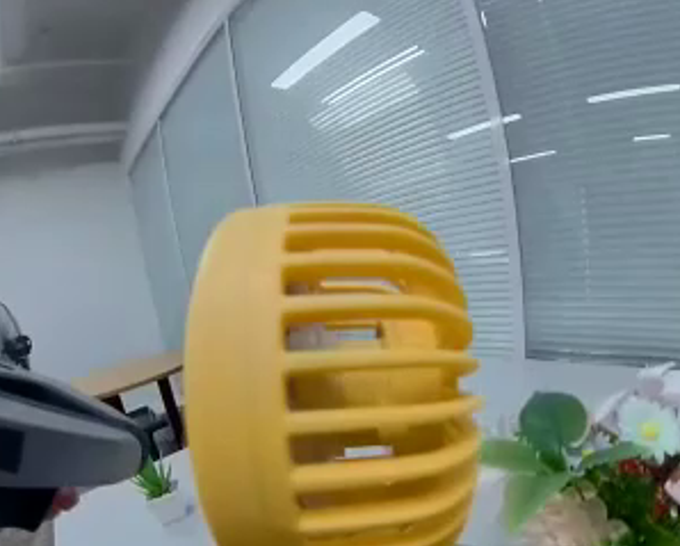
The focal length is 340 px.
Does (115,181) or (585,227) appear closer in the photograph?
(585,227)

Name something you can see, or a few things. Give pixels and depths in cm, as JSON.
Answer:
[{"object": "cage", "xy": [334, 398], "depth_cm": 5.7}]

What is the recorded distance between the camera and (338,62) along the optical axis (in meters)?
1.15

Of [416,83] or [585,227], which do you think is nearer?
[585,227]

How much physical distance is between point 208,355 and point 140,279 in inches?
142.04

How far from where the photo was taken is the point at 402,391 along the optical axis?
62 millimetres

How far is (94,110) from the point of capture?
293.8 cm

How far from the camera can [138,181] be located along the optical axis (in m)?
2.96

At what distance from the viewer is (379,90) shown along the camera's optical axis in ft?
3.44

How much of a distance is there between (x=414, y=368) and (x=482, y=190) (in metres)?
0.90

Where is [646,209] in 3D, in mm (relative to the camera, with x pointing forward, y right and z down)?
(591, 624, -172)

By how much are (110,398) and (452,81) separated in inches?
75.84

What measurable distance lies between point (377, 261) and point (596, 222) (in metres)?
0.82

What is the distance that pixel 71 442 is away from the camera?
0.352 ft

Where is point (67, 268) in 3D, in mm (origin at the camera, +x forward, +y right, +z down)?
(2738, -2444, -173)

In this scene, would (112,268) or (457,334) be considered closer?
(457,334)

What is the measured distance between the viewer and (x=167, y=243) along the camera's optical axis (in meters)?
2.58

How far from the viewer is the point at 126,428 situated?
137 mm
